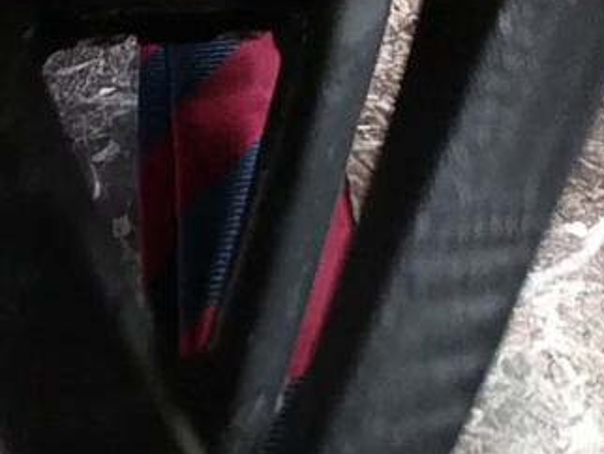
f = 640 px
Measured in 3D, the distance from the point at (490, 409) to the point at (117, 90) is 0.114 m.
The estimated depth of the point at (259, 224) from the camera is 0.076 m.
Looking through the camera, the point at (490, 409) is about 0.118 m away.
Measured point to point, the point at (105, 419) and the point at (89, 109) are 0.128 m apart.
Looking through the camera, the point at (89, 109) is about 0.151 m away.
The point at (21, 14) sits 0.068 m from the camera.
